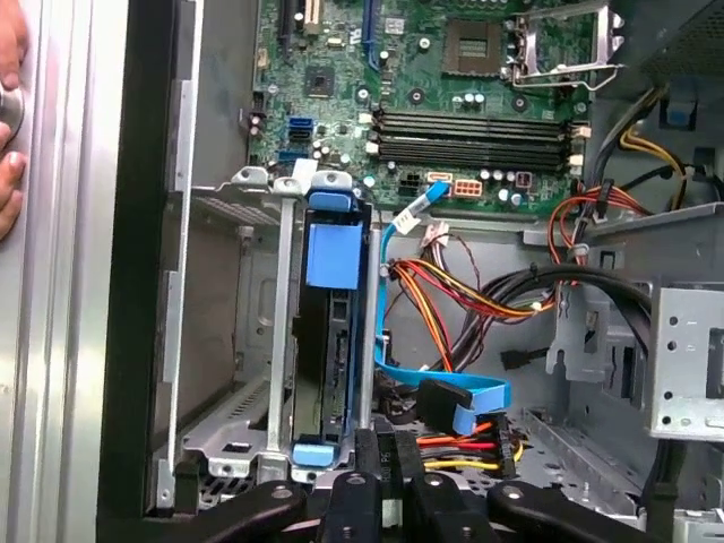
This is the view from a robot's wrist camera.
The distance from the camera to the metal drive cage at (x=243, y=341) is thirty-four centimetres.
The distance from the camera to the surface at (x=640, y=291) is twenty-three centimetres.
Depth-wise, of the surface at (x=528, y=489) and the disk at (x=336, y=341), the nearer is the surface at (x=528, y=489).
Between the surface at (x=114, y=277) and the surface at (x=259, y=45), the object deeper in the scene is the surface at (x=259, y=45).
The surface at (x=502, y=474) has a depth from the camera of sixteen centimetres.
